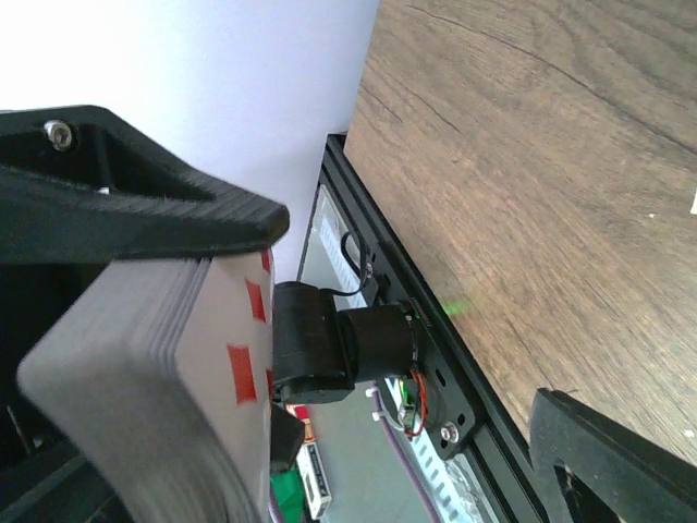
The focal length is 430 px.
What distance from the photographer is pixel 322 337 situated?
0.313 metres

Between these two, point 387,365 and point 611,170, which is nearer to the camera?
point 611,170

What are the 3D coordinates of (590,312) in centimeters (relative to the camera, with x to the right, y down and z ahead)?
(12.7, 2.6, 21.9)

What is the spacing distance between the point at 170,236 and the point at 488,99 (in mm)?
261

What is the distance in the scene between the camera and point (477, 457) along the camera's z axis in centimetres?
31.2

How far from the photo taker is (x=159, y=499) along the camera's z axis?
5.6cm

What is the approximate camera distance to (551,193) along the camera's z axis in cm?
23.8

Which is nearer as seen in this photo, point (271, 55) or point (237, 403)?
point (237, 403)

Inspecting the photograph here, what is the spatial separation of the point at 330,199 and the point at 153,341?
0.520 m

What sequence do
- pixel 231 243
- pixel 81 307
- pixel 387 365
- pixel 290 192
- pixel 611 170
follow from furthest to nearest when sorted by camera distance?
pixel 290 192
pixel 387 365
pixel 611 170
pixel 231 243
pixel 81 307

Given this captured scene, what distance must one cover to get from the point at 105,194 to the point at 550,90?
238 millimetres

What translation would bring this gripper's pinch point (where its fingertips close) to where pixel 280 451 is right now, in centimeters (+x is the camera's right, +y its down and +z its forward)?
(-1.9, 1.5, 1.5)

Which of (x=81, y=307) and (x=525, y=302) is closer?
(x=81, y=307)

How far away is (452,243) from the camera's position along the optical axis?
32.7 centimetres

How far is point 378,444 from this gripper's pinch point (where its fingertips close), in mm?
399

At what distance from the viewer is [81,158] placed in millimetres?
108

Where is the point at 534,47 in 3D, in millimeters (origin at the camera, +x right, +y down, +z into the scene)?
(109, -124, 244)

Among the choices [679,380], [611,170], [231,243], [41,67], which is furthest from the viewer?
[41,67]

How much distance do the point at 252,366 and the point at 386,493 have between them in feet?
1.437

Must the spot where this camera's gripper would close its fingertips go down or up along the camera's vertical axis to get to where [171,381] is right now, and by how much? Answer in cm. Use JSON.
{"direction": "up", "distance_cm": 2.0}

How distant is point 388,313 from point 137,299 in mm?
306

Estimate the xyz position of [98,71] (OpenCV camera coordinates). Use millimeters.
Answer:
(-254, -195, 431)

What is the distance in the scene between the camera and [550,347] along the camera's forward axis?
0.244m

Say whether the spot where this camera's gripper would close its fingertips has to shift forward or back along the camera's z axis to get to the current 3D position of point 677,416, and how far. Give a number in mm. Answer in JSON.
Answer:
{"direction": "forward", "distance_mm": 88}

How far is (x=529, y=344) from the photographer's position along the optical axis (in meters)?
0.259

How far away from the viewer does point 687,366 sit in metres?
0.178

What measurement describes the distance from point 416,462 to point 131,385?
386 millimetres
